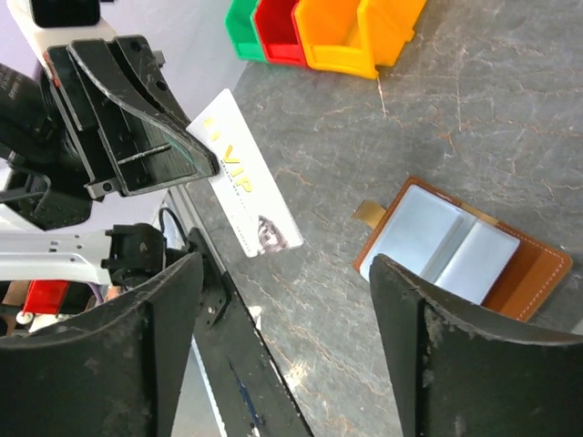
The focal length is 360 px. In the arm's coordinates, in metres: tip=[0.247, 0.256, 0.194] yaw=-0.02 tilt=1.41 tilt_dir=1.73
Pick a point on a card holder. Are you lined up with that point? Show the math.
Card holder: at (537, 268)
Where the gripper would land if lowered straight down: (467, 314)
Error right in the image: about 0.054 m
Error up in the image: about 0.020 m
Image right, in the arm's axes = (cos(yaw), sin(yaw)) = (cos(-0.02), sin(-0.02)) = (1.000, -0.020)
Image up, in the arm's axes = (-sin(yaw), cos(yaw)) = (0.020, 1.000)
Move = error right * image right + error up * image up = 0.054 * (1.000, -0.020) + 0.020 * (0.020, 1.000) = (0.054, 0.019) m
New position = tip + move = (0.247, 0.256) + (0.054, 0.019) = (0.301, 0.275) m
Distance to move = sqrt(0.054^2 + 0.019^2) = 0.057 m
Lined up (within 0.02 m)? 0.057 >= 0.02, so no
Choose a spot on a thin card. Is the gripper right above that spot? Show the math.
Thin card: at (246, 188)
Where the gripper would land if lowered straight down: (467, 314)
Error right in the image: about -0.031 m
Error up in the image: about 0.048 m
Image right, in the arm's axes = (cos(yaw), sin(yaw)) = (cos(-0.02), sin(-0.02)) = (1.000, -0.020)
Image up, in the arm's axes = (-sin(yaw), cos(yaw)) = (0.020, 1.000)
Move = error right * image right + error up * image up = -0.031 * (1.000, -0.020) + 0.048 * (0.020, 1.000) = (-0.030, 0.049) m
New position = tip + move = (0.247, 0.256) + (-0.030, 0.049) = (0.217, 0.305) m
Distance to move = sqrt((-0.030)^2 + 0.049^2) = 0.057 m
Lined up (within 0.02 m)? 0.057 >= 0.02, so no
